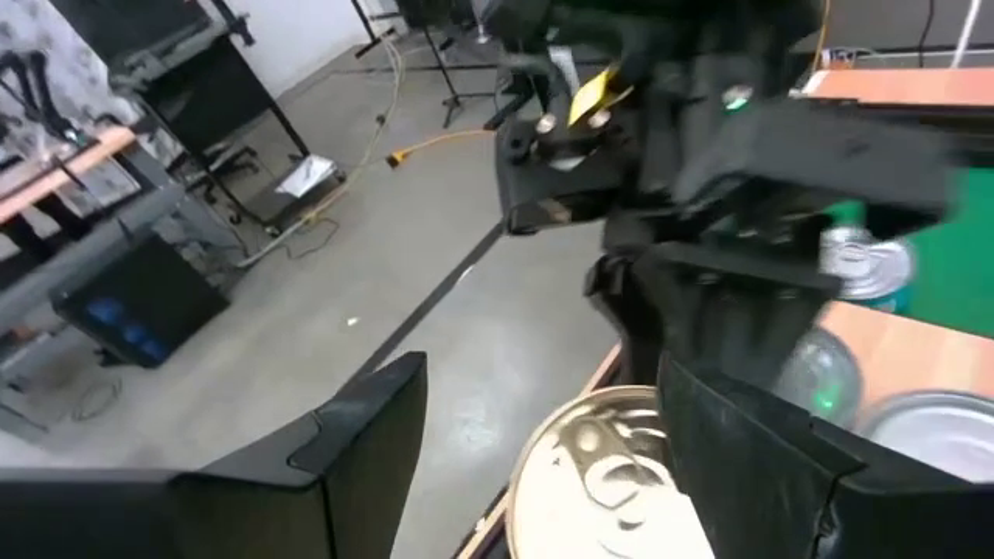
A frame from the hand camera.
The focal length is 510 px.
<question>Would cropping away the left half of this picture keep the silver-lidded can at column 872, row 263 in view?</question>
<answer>yes</answer>
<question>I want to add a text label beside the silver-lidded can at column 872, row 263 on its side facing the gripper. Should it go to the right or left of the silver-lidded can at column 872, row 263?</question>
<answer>left</answer>
